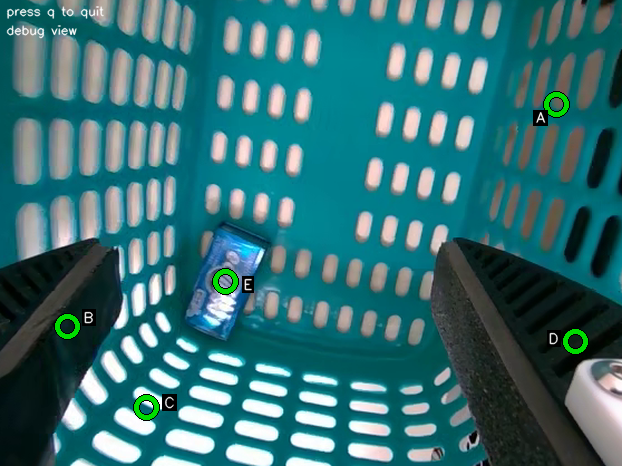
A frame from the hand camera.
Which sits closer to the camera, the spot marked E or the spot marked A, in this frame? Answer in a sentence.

Of the two, the spot marked E and the spot marked A, the one nearest the camera is the spot marked A.

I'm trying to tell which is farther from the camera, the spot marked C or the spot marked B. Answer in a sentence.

Of the spot marked C and the spot marked B, the more distant from the viewpoint is the spot marked C.

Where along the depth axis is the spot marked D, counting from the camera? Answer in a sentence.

Along the camera's viewing axis, the spot marked D is 7.7 cm out.

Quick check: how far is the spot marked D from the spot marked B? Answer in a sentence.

Measured point to point, the spot marked D and the spot marked B are 9.7 cm apart.

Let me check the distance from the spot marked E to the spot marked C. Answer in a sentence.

The 3D distance between the spot marked E and the spot marked C comes to 9.1 cm.

